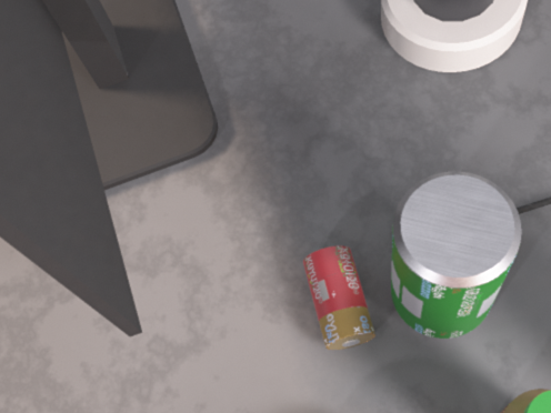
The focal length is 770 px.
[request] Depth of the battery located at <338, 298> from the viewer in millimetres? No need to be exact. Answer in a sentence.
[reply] Along the camera's viewing axis, the battery located at <338, 298> is 492 millimeters out.
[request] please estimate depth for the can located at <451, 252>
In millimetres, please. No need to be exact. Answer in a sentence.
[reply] The distance from the camera to the can located at <451, 252> is 402 millimeters.
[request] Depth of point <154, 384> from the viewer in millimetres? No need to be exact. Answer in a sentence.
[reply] The distance from the camera to point <154, 384> is 519 millimeters.
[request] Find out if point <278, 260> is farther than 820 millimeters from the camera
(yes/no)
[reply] No.
